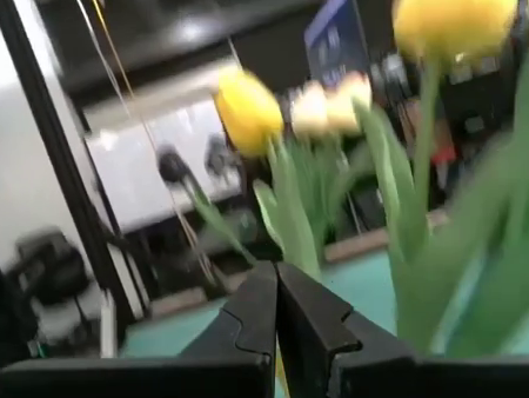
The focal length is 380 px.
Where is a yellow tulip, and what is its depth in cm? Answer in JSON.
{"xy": [249, 110], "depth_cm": 20.5}
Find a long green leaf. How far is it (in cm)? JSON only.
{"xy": [526, 272], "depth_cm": 11.3}
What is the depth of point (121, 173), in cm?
399.9
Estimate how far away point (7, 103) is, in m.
3.336
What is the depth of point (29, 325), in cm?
85.2
